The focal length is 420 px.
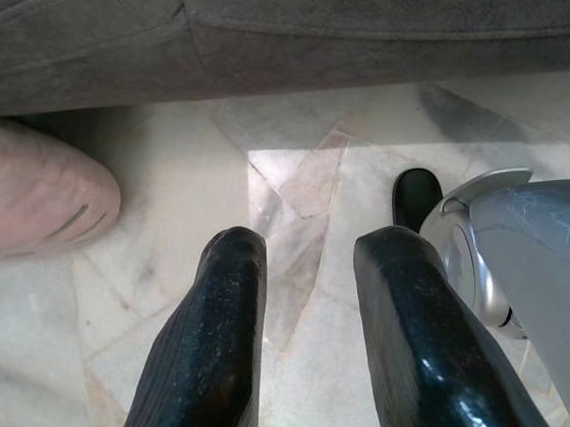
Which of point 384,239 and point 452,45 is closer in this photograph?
point 384,239

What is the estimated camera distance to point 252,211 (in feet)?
2.149

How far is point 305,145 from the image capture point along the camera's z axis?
2.078 feet

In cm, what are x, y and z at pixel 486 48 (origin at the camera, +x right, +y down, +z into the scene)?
(12.5, -10.3, 25.7)

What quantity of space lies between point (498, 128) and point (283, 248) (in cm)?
36.0

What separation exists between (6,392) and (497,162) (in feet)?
3.104

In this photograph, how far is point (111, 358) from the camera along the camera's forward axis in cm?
71.6

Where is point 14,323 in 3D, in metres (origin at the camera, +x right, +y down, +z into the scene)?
(-0.496, 0.203, 0.743)

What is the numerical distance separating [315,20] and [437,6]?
0.220ft

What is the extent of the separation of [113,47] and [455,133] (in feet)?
1.609

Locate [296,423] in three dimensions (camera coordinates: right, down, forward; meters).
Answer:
(0.019, 0.347, 0.673)

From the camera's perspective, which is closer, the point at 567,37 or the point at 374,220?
the point at 567,37

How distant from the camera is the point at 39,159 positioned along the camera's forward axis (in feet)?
1.504

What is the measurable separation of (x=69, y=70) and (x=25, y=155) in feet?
0.672

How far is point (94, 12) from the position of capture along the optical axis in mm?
241

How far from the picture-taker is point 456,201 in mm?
314

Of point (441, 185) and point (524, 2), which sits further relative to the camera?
point (441, 185)

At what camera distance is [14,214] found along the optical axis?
1.502 ft

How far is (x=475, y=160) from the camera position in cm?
59.9

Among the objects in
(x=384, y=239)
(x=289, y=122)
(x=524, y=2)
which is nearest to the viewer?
(x=384, y=239)

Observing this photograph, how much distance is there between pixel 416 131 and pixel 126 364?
0.616 m

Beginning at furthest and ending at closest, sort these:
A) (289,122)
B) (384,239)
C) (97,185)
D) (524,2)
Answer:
(289,122) → (97,185) → (524,2) → (384,239)

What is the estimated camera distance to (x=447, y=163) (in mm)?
605
